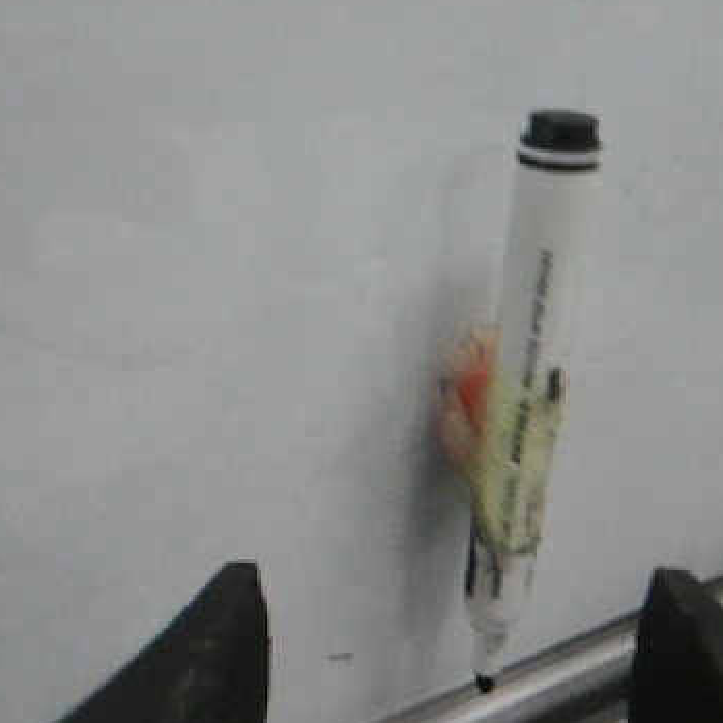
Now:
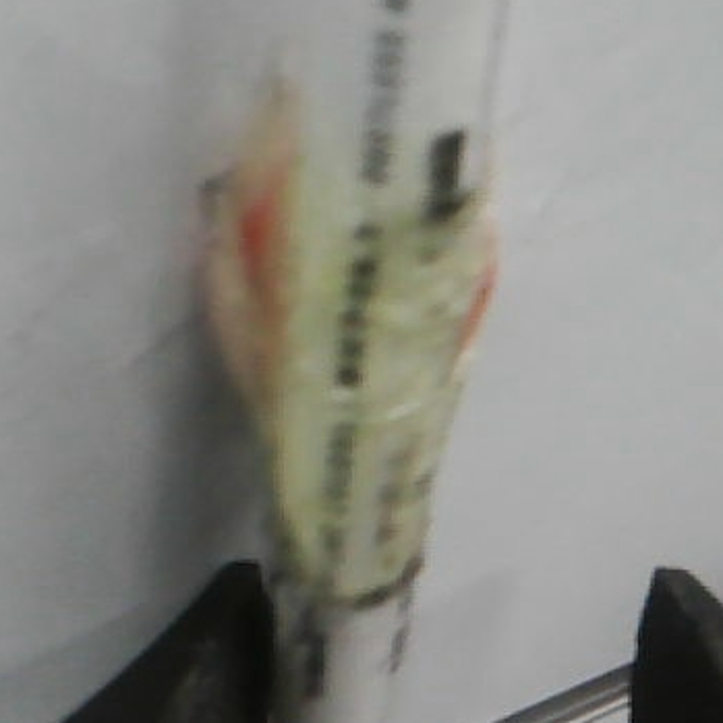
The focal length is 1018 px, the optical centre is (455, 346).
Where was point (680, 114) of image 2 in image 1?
[647, 324]
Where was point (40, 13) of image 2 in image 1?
[386, 322]
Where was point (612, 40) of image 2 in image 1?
[613, 297]
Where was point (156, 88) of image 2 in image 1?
[424, 344]
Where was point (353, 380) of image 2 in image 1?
[516, 460]
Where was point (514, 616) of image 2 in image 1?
[569, 587]
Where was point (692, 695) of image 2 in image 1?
on the gripper
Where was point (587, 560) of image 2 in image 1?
[607, 554]
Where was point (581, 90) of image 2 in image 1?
[599, 320]
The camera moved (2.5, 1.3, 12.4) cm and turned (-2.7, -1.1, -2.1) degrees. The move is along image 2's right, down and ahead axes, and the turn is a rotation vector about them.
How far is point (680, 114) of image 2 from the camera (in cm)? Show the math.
Same point in image 1: (647, 324)
Lens distortion: small
Corrected for the turn = (647, 324) rotated by (2.7, 1.1, 2.1) degrees = (669, 283)
Shift in y = 283 - 114 = 169 px
Pixels from centre = 283 - 346 = -63 px
Depth = (focal length * move down - pixels from centre * move ahead) / shift = (1018 * 1.3 - (-63) * 12.4) / 169 = (1323.4 - (-781.2)) / 169 = 2104.6 / 169 = 12.5 cm
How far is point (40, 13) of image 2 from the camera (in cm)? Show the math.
Same point in image 1: (386, 322)
Lens distortion: small
Corrected for the turn = (386, 322) rotated by (2.7, 1.1, 2.1) degrees = (407, 272)
Shift in x = 407 - 40 = 367 px
Pixels from centre = 407 - 455 = -48 px
Depth = (focal length * move right - pixels from centre * move ahead) / shift = (1018 * 2.5 - (-48) * 12.4) / 367 = (2545 - (-595.2)) / 367 = 3140.2 / 367 = 8.6 cm
